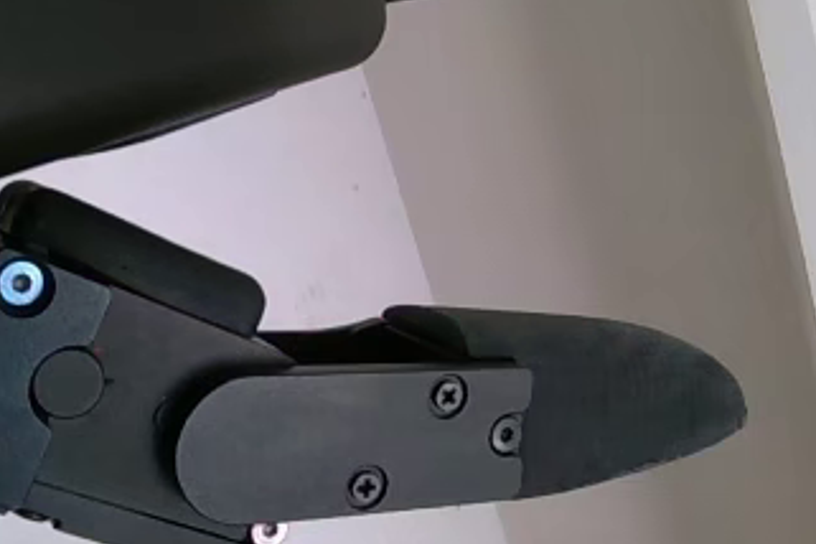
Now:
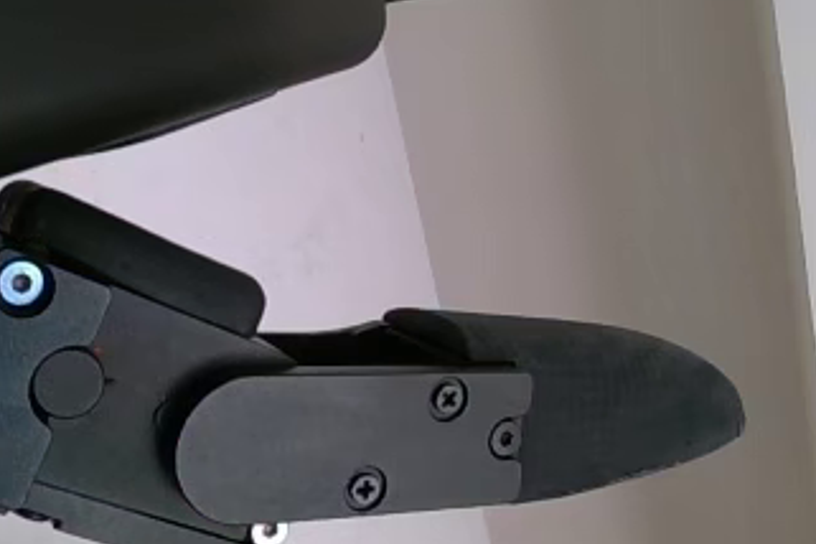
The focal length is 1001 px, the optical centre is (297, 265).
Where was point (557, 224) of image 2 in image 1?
[557, 250]
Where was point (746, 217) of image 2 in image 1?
[743, 229]
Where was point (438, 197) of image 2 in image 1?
[437, 231]
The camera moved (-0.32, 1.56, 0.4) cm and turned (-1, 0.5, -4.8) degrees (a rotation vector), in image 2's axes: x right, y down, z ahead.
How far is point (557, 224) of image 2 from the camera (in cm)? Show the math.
Match in image 1: (557, 250)
Lens distortion: small
Corrected for the turn = (557, 250) rotated by (1, -0.5, 4.8) degrees = (549, 254)
Disparity in y = 254 - 224 = 30 px
Pixels from centre = 254 - 265 = -11 px
Depth = (focal length * move down - pixels from centre * move ahead) / disparity = (1001 * 1.56 - (-11) * 0.4) / 30 = (1561.56 - (-4.4)) / 30 = 1565.96 / 30 = 52.2 cm
